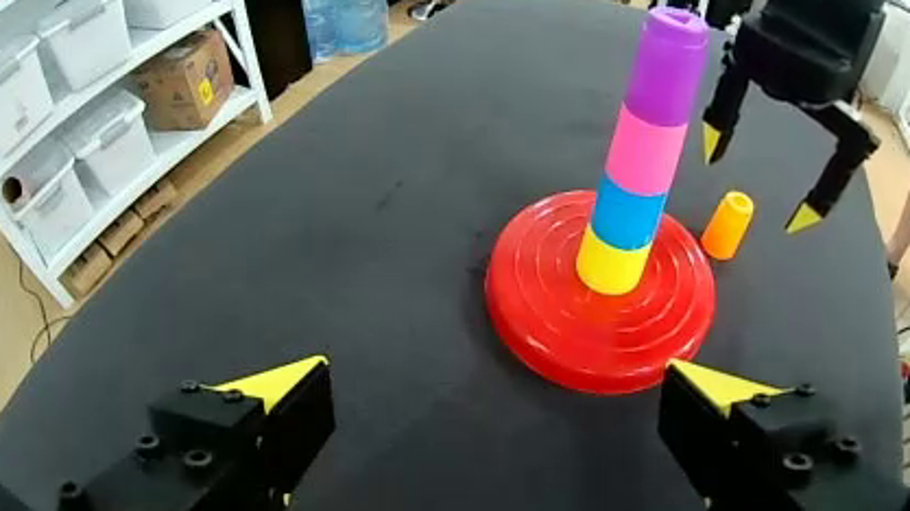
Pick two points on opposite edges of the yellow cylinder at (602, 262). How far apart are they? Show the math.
Physical size ~ 4.2 cm
Edge pixels: (579, 255), (640, 274)
Size in pixels = sqrt((640 - 579)**2 + (274 - 255)**2) = 64 px
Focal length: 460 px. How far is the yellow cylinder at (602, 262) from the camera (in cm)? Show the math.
Distance from the camera = focal length * physical size / size in pixels = 460 * 4.2 / 64 = 30.2 cm
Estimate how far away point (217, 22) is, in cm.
142.9
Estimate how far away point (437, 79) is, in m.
0.549
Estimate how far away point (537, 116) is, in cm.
49.7
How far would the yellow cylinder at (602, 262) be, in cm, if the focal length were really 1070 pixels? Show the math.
Distance from the camera = focal length * physical size / size in pixels = 1070 * 4.2 / 64 = 70.2 cm
